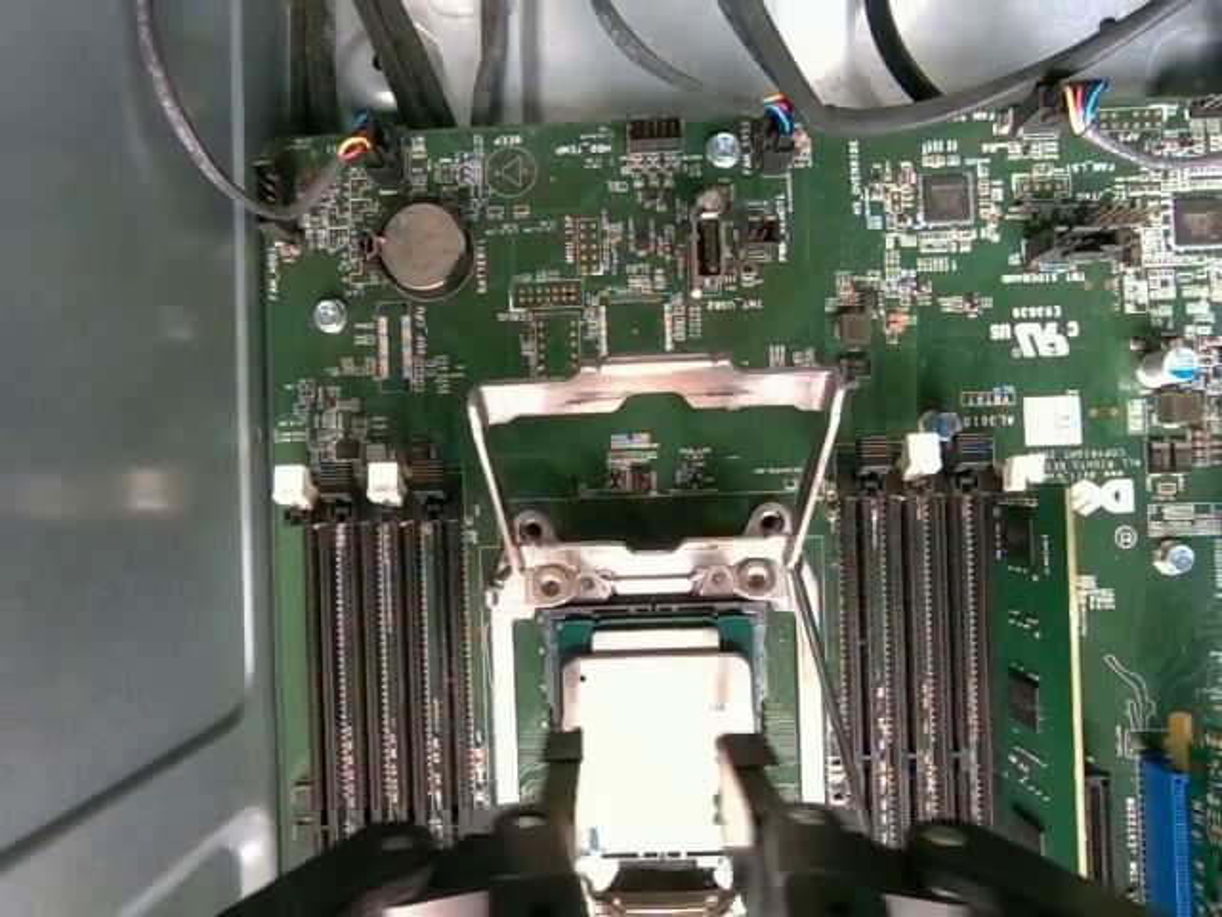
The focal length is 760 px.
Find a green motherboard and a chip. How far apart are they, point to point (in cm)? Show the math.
Green motherboard: pixel (1003, 291), depth ≈ 17.5 cm
Chip: pixel (944, 191), depth ≈ 17.5 cm
Difference across the image ≈ 2.7 cm
Depth difference = 17.5 - 17.5 = 0.0 cm
Distance = √(difference across the image² + depth difference²) = √(2.7² + 0.0²) = 2.7 cm
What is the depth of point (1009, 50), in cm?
19.1
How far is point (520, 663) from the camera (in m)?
0.176
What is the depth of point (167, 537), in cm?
14.5
